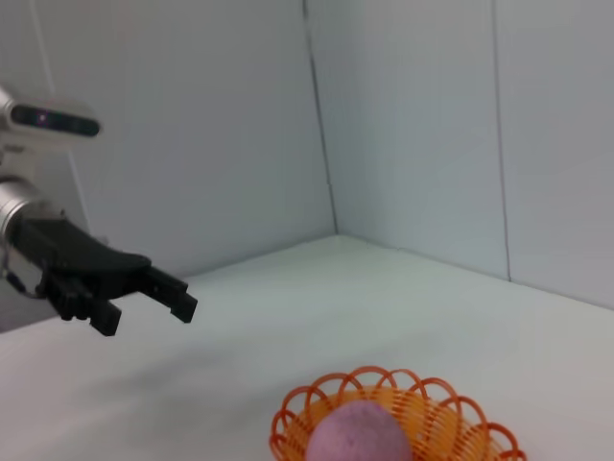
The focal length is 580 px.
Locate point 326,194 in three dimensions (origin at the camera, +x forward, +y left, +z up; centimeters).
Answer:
(109.6, -2.5, 7.1)

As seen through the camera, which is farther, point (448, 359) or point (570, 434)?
point (448, 359)

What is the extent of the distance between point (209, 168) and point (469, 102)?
1.504 ft

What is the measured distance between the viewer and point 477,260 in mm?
776

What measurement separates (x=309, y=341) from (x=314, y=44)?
0.56m

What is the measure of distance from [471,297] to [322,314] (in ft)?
0.61

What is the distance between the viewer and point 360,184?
995mm

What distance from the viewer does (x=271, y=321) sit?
754 mm

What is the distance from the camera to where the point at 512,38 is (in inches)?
24.70

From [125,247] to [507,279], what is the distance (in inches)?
23.22

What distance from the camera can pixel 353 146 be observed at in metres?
0.98

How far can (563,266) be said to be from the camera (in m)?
0.65

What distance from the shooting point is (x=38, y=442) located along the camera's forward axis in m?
0.57

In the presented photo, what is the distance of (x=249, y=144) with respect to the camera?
100.7 cm

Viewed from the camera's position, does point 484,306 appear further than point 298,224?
No

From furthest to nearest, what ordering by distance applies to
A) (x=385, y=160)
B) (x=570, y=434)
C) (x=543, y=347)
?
(x=385, y=160), (x=543, y=347), (x=570, y=434)

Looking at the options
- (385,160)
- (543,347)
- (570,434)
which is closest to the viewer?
(570,434)

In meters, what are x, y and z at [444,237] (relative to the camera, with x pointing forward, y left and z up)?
(0.825, -0.186, -0.008)

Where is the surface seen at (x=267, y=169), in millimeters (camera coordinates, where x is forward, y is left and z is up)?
(1032, 82, 111)

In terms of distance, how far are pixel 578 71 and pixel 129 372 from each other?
58.1 cm

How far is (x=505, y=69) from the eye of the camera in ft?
2.12

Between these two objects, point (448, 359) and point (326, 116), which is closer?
point (448, 359)

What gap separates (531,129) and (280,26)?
1.689ft
